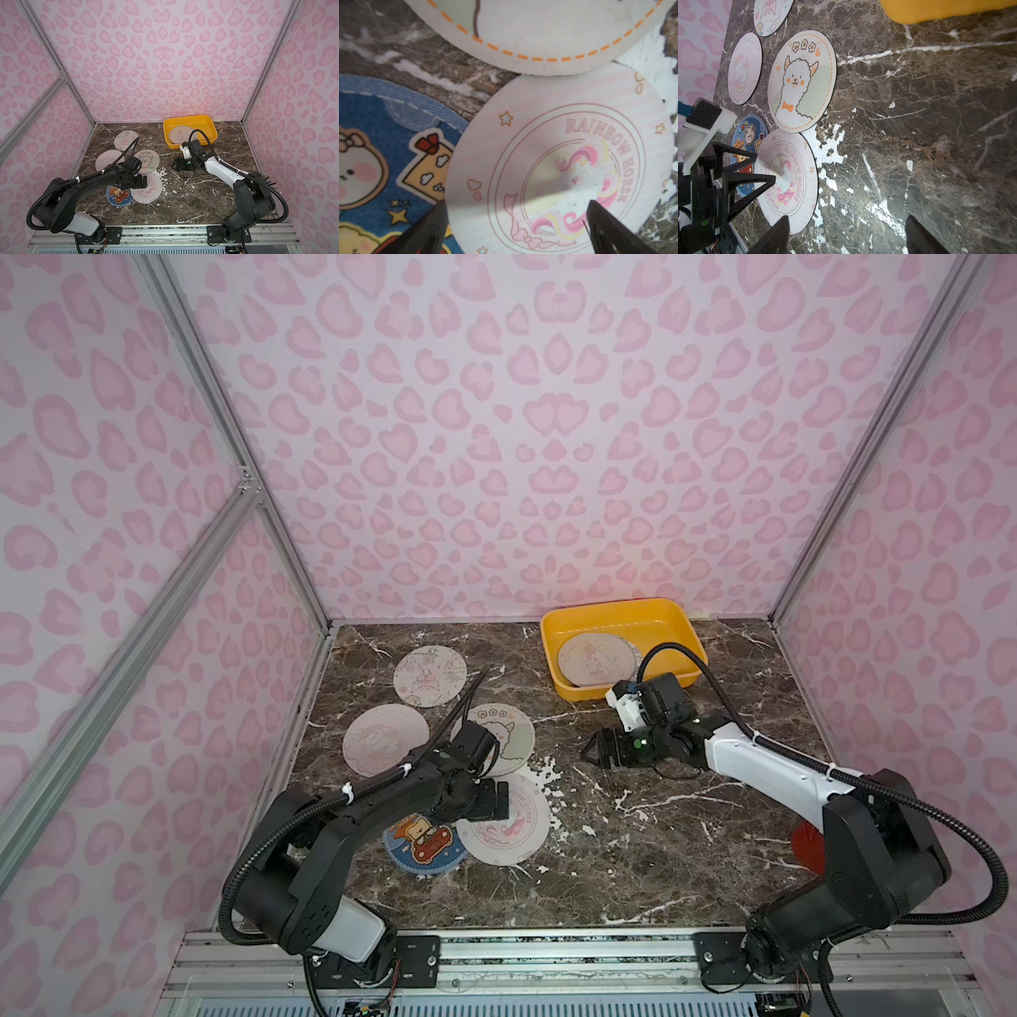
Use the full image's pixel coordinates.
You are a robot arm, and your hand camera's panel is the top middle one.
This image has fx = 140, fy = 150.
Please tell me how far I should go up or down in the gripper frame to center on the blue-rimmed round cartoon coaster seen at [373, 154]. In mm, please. 40 mm up
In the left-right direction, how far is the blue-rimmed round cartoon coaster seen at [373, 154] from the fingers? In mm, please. 80 mm left
